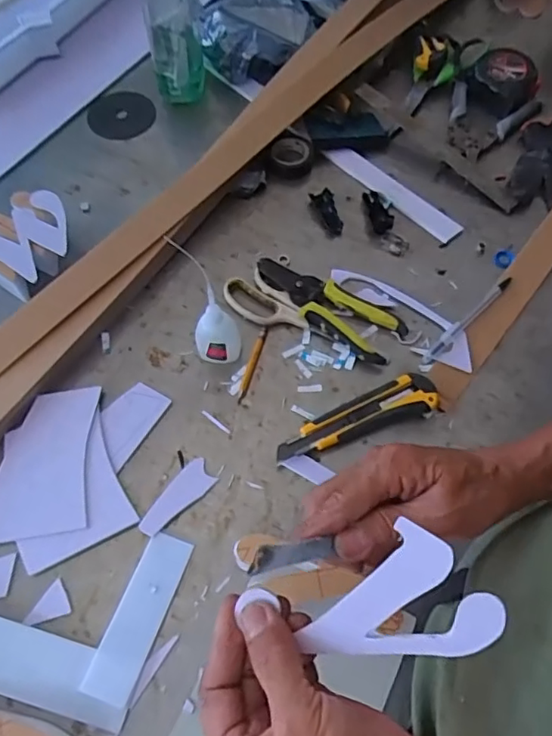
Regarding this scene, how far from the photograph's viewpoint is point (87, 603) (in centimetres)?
48.3

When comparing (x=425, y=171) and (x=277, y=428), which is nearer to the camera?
(x=277, y=428)

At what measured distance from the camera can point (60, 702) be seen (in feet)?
1.44

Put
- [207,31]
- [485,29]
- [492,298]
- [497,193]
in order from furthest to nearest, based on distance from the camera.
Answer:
[485,29] → [207,31] → [497,193] → [492,298]

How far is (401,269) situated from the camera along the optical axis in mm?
645

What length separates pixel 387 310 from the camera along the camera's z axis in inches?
24.24

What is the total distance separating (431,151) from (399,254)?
16.7cm

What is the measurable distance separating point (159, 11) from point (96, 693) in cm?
70.2

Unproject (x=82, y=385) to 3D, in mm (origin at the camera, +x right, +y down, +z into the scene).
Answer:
(-195, 17, 571)

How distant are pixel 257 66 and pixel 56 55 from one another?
0.29 meters

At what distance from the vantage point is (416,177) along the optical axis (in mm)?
713

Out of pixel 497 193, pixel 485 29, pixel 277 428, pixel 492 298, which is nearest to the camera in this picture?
pixel 277 428

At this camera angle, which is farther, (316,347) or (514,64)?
(514,64)

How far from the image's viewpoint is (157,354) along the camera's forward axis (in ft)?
1.95

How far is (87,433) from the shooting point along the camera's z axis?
0.55 metres

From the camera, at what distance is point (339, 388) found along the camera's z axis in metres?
0.58

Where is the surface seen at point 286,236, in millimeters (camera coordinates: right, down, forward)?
(12, -154, 664)

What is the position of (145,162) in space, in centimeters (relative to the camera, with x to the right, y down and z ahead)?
(-16.5, -26.0, 71.7)

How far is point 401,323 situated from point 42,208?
1.349 feet

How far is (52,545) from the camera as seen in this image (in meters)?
0.50

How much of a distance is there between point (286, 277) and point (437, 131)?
31.2cm

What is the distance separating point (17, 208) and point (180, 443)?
0.33 m
